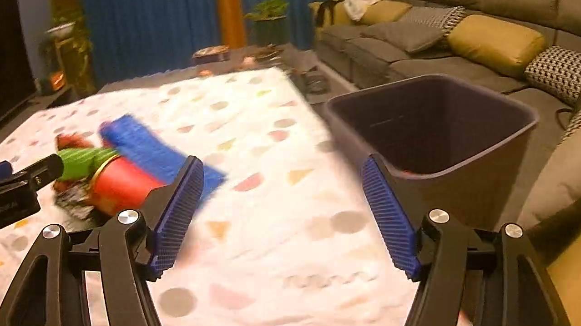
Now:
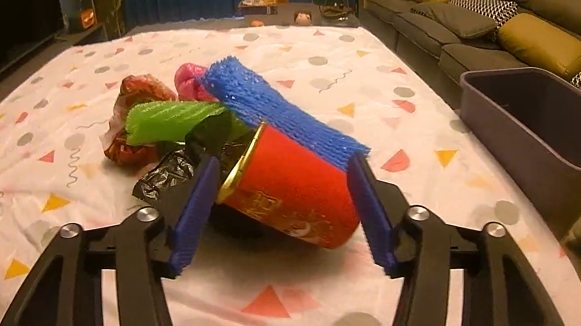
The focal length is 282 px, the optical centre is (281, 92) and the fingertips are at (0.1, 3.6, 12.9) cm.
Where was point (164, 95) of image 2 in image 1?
[84, 146]
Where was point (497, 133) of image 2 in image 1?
[349, 149]
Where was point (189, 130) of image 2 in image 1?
[87, 169]
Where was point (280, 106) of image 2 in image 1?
[154, 148]
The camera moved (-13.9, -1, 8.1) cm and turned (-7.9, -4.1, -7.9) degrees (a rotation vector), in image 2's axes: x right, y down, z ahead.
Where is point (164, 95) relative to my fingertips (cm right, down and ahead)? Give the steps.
Match in image 1: (84, 146)
Lens distortion: too large to triangulate
Depth by eye ≈ 25.4 cm
Right of the camera ≈ -11.2 cm
Down from the camera ≈ 0.3 cm
Offset = (right, down, depth) - fingertips = (-11.2, 0.3, 25.4) - (0.1, 3.6, 12.9) = (-11.3, -3.3, 12.5) cm
Between the fingers? no
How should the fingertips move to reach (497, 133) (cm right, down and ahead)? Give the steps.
Match in image 1: (349, 149)
Lens distortion: too large to triangulate
Depth by eye ≈ 23.5 cm
Right of the camera ≈ 23.4 cm
Down from the camera ≈ 4.5 cm
Offset = (right, down, depth) - fingertips = (23.4, 4.5, 23.5) - (0.1, 3.6, 12.9) = (23.3, 0.9, 10.6) cm
Between the fingers? no
